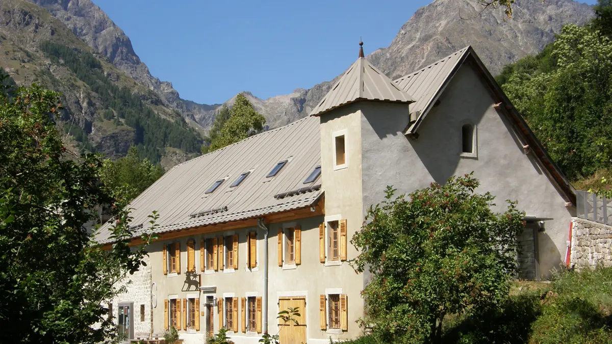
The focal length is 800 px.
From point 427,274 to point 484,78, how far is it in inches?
425

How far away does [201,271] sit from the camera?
34.5 m

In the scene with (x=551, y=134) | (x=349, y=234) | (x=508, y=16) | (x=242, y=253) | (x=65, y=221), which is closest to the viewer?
(x=508, y=16)

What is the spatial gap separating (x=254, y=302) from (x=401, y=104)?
10009 millimetres

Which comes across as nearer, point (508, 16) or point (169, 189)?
point (508, 16)

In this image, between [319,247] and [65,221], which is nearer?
[65,221]

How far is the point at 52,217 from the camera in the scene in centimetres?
1631

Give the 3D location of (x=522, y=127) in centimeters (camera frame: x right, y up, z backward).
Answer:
(769, 159, -2838)

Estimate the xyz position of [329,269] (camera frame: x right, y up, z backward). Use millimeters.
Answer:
(766, -3214, -26359)

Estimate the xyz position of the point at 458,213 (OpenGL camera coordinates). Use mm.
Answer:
(3781, -1039, -19844)

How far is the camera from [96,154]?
1766 cm

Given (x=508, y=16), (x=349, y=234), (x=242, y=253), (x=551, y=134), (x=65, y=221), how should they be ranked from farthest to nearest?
(x=551, y=134)
(x=242, y=253)
(x=349, y=234)
(x=65, y=221)
(x=508, y=16)

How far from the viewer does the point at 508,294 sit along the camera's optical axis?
2047 centimetres

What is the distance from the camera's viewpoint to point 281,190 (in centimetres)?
2977

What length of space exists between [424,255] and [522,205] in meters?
9.80

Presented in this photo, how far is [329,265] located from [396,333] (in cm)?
633

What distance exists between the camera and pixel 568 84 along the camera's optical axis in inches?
1706

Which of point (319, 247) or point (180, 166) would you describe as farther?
point (180, 166)

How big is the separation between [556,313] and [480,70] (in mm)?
10179

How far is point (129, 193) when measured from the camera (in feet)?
57.8

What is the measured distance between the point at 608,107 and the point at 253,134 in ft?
97.2

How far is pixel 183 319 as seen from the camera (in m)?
35.5

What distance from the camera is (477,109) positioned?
2775cm
